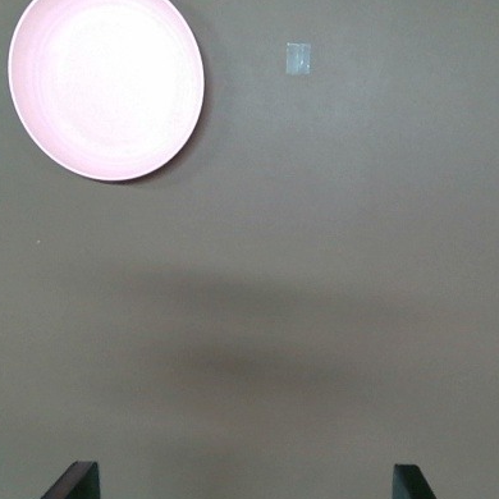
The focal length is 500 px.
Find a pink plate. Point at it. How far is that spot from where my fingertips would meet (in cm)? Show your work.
Where the fingertips would meet: pixel (248, 474), depth ≈ 16.4 cm
Pink plate: pixel (105, 69), depth ≈ 50.8 cm
Forward = object depth − fingertip depth = 50.8 − 16.4 = 34.4 cm
Right of the fingertips ≈ -16.9 cm
Down from the fingertips ≈ -28.6 cm
Straight-line distance = √(forward² + right² + down²) = √(34.4² + (-16.9)² + (-28.6)²) = 47.8 cm
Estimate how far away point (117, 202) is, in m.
0.546
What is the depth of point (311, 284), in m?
0.563
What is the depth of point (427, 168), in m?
0.530
